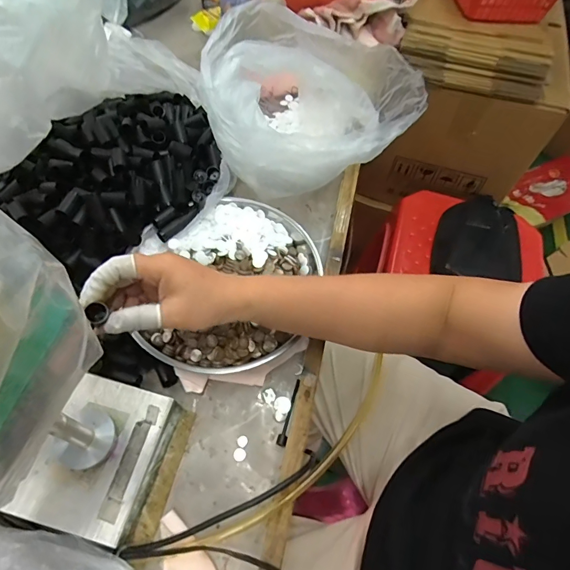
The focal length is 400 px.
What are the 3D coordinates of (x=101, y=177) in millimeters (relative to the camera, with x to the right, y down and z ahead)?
(-214, -126, 457)

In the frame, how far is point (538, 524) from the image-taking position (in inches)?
8.99

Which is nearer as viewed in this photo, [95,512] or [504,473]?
[504,473]

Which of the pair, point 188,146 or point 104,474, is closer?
point 104,474

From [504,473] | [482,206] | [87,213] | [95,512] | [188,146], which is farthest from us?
[482,206]

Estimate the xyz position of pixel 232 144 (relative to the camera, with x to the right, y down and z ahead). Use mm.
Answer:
(-64, -173, 485)

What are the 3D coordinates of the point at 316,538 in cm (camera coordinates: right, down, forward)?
(3.6, 29.0, 46.2)

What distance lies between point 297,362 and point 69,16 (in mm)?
392

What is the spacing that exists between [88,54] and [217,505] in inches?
17.10

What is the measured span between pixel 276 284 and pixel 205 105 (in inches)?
10.42

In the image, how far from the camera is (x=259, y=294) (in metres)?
0.35

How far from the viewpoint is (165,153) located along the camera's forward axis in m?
0.50

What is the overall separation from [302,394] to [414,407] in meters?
0.15

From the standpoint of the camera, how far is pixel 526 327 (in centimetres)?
30.1

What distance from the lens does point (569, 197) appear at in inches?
52.80

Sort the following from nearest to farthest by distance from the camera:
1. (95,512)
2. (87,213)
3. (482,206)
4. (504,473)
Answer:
(504,473) → (95,512) → (87,213) → (482,206)

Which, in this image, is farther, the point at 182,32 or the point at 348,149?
the point at 182,32

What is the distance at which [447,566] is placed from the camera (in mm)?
280

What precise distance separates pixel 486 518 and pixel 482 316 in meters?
0.14

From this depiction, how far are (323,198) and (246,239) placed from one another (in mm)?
160

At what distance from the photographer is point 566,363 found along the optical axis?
26.8 centimetres

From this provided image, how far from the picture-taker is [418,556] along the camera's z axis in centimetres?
30.8

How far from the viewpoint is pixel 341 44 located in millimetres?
501
